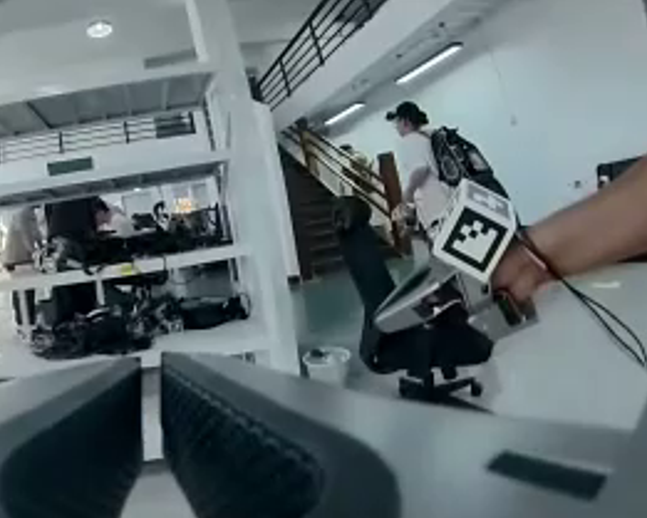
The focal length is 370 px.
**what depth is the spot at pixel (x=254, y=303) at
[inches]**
Approximately 84.3 in.

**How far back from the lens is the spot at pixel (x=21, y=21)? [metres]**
Approximately 1.591 m.

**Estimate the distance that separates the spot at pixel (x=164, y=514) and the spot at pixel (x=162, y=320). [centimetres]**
Approximately 91.9 cm.

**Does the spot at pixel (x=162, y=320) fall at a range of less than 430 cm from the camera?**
Yep.

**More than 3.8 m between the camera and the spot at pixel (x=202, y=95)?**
Nope.

